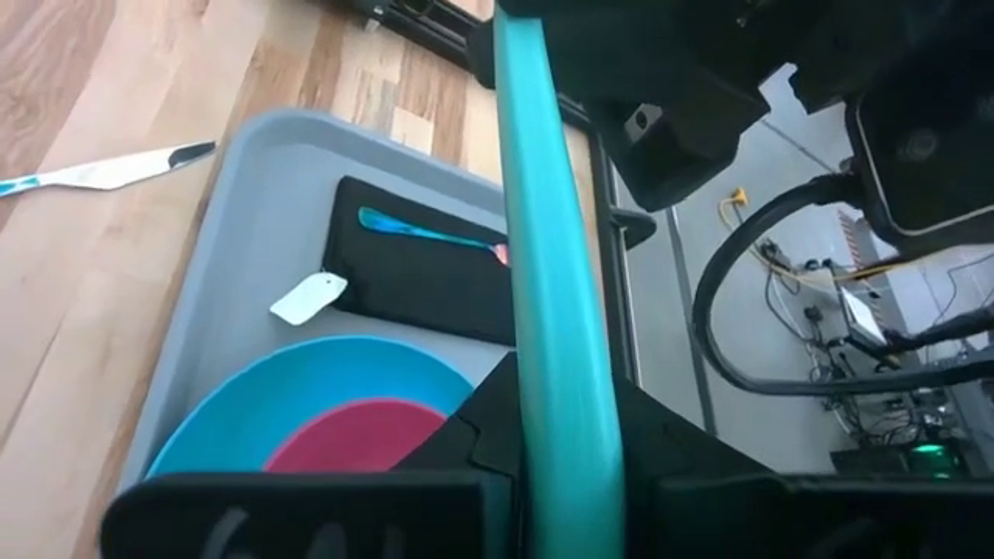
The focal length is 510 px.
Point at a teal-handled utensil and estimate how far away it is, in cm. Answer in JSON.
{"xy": [378, 222], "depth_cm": 42.7}
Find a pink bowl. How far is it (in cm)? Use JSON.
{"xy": [361, 437], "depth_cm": 30.4}
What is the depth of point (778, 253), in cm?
257.4
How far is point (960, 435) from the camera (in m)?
2.10
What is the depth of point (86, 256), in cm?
30.8
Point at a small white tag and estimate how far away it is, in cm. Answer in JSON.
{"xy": [319, 289], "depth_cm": 36.9}
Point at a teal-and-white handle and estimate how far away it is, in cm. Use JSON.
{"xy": [25, 184], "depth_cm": 30.2}
